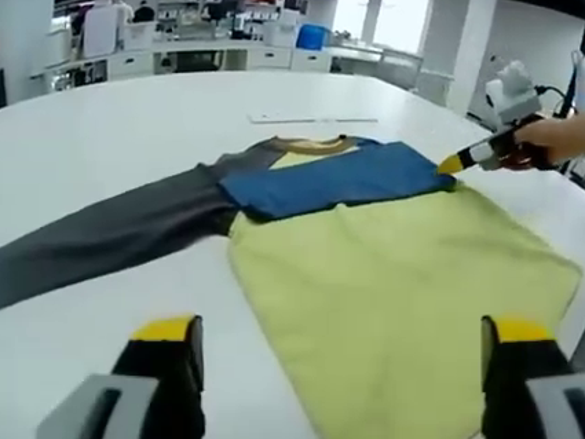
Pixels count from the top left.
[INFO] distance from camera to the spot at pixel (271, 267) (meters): 0.24
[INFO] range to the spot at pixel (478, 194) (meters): 0.37
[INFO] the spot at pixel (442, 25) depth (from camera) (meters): 3.38
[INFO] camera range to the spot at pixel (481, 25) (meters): 3.09
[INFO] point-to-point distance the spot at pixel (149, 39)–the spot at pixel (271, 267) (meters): 2.42
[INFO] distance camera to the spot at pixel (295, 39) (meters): 2.28
